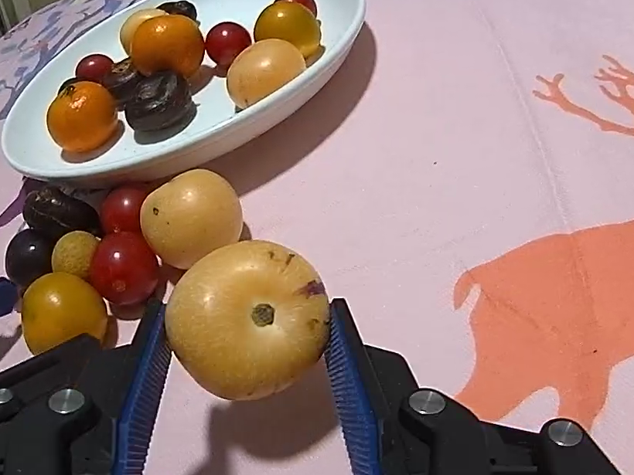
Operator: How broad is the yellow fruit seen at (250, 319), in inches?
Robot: 1.6 in
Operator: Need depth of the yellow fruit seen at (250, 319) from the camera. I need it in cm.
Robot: I'd say 10.7 cm.
